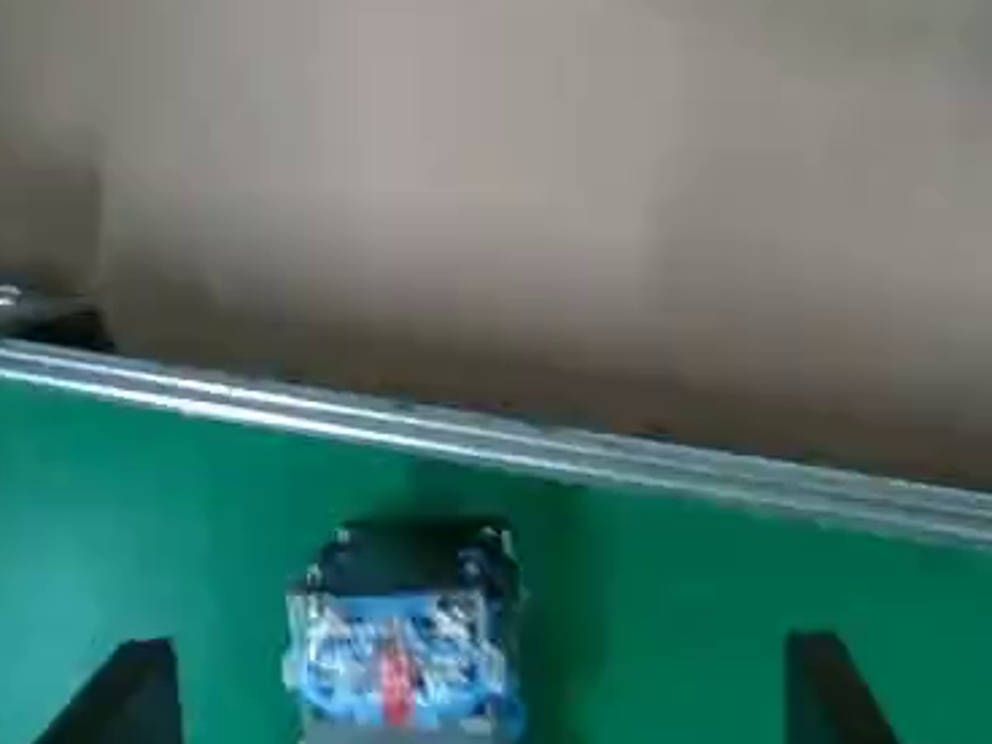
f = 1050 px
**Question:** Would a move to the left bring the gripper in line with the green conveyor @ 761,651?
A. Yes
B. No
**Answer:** B

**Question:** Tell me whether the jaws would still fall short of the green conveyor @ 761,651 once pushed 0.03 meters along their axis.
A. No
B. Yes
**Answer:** B

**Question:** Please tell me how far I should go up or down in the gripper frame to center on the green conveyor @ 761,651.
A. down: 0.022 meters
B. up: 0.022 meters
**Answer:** A

